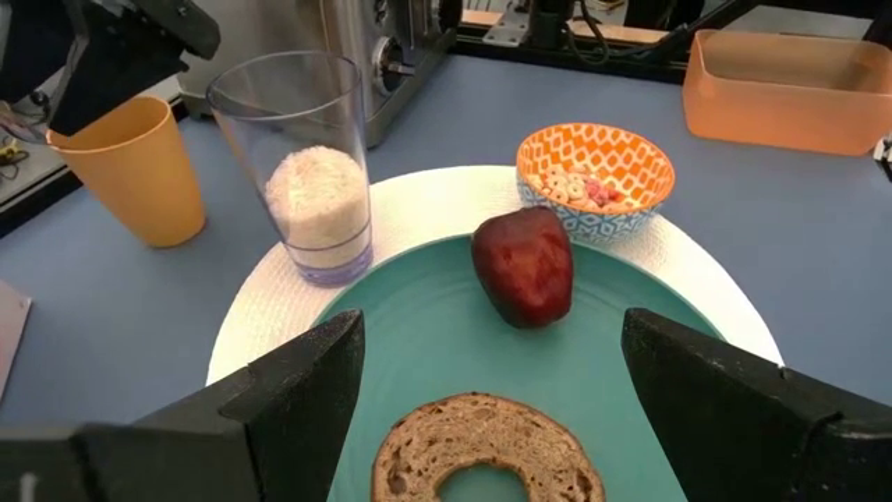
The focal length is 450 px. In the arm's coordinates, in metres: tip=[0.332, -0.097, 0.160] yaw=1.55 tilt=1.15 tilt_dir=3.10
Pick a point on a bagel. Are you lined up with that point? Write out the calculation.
Bagel: pixel (487, 458)
Where the gripper would land if it went straight down: below the picture
Error right in the picture ≈ 0.013 m
Error up in the picture ≈ 0.025 m
Picture right, in the arm's axes = (cos(yaw), sin(yaw)) = (cos(1.55), sin(1.55)) = (0.021, 1.000)
Picture up, in the arm's axes = (-sin(yaw), cos(yaw)) = (-1.000, 0.021)
Move = error right * picture right + error up * picture up = 0.013 * (0.021, 1.000) + 0.025 * (-1.000, 0.021) = (-0.025, 0.014) m
Goal = tip + move = (0.332, -0.097) + (-0.025, 0.014) = (0.307, -0.083) m
Distance to move = sqrt((-0.025)^2 + 0.014^2) = 0.029 m
Lined up (within 0.02 m)? 0.029 >= 0.02, so no
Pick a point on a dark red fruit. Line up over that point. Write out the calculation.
Dark red fruit: pixel (526, 265)
Where the gripper would land if it went straight down: below the picture
Error right in the picture ≈ 0.038 m
Error up in the picture ≈ 0.121 m
Picture right, in the arm's axes = (cos(yaw), sin(yaw)) = (cos(1.55), sin(1.55)) = (0.021, 1.000)
Picture up, in the arm's axes = (-sin(yaw), cos(yaw)) = (-1.000, 0.021)
Move = error right * picture right + error up * picture up = 0.038 * (0.021, 1.000) + 0.121 * (-1.000, 0.021) = (-0.120, 0.041) m
Goal = tip + move = (0.332, -0.097) + (-0.120, 0.041) = (0.212, -0.056) m
Distance to move = sqrt((-0.120)^2 + 0.041^2) = 0.127 m
Lined up before moving (within 0.02 m)? 0.127 >= 0.02, so no
